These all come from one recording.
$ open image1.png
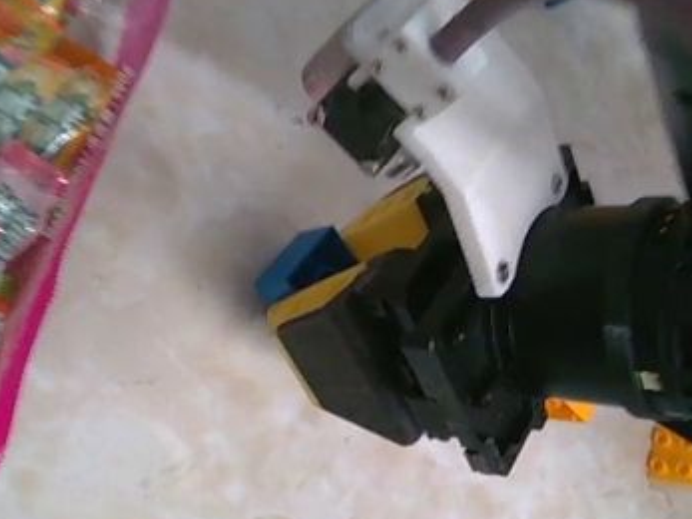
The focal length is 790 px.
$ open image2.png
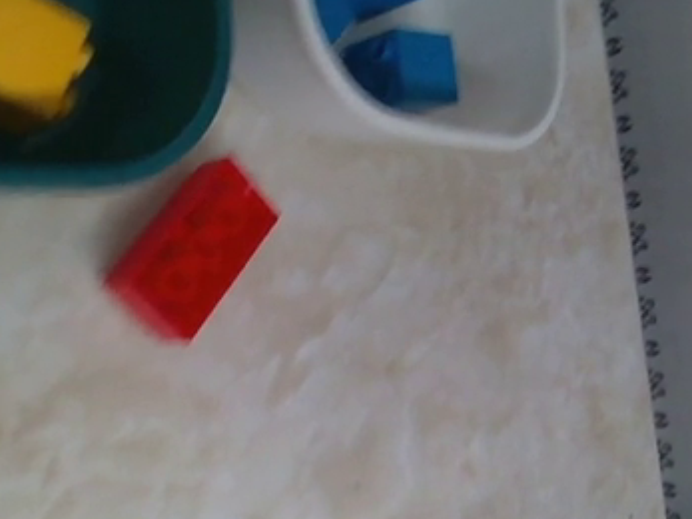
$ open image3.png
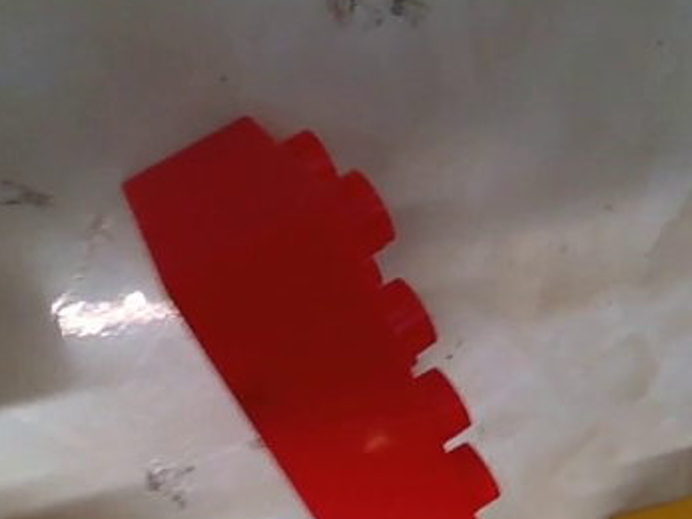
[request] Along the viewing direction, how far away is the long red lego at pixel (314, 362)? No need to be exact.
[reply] The z-distance from the camera to the long red lego at pixel (314, 362) is 8 cm.
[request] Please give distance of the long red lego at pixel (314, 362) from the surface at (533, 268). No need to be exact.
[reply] The straight-line distance between the long red lego at pixel (314, 362) and the surface at (533, 268) is 6 cm.
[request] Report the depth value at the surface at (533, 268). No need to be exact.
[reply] The depth at the surface at (533, 268) is 13 cm.
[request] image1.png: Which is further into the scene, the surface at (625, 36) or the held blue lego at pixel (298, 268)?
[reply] Between the surface at (625, 36) and the held blue lego at pixel (298, 268), the one lying at greater depth is the surface at (625, 36).
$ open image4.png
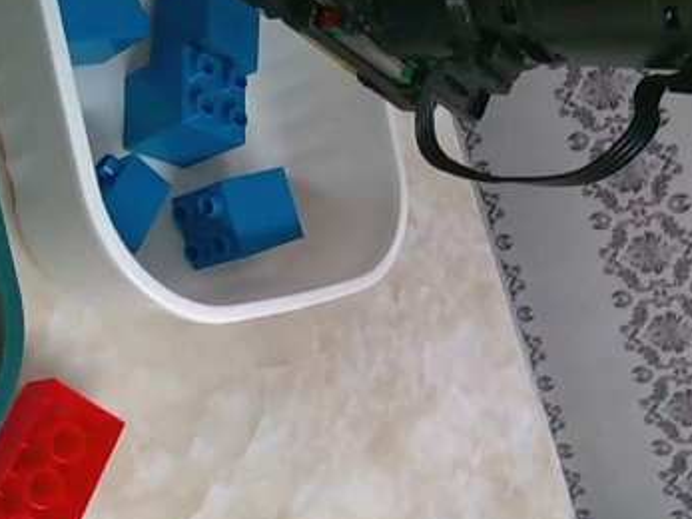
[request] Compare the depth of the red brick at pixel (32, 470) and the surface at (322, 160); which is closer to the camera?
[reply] Out of the red brick at pixel (32, 470) and the surface at (322, 160), closest to the camera is the red brick at pixel (32, 470).
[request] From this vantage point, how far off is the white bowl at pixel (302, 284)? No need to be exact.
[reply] The z-distance from the camera to the white bowl at pixel (302, 284) is 31 cm.
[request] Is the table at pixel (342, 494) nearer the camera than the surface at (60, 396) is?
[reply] no
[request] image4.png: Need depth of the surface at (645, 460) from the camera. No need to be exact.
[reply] The surface at (645, 460) appears at a camera distance of 60 cm.
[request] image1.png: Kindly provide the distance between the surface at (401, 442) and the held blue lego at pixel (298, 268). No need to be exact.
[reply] The surface at (401, 442) and the held blue lego at pixel (298, 268) are 7 cm apart.
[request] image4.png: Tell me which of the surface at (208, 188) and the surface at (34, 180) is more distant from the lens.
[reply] Comparing the surface at (208, 188) with the surface at (34, 180), the object at greater depth is the surface at (208, 188).
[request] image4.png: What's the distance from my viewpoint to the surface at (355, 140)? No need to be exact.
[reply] The surface at (355, 140) has a depth from the camera of 36 cm.
